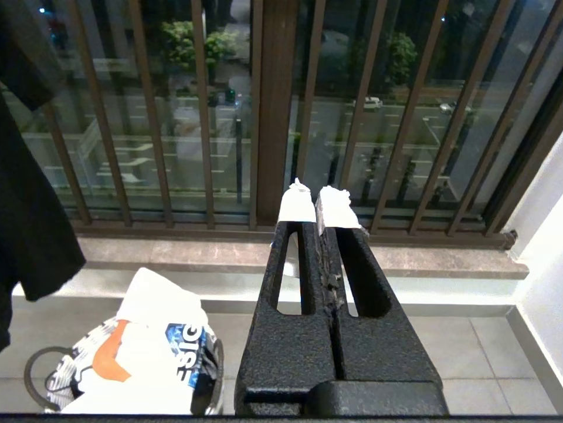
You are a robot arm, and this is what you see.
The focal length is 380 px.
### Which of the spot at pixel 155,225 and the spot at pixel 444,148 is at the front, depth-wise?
spot at pixel 444,148

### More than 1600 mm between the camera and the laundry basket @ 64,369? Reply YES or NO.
NO

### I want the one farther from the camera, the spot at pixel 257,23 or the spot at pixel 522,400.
spot at pixel 522,400

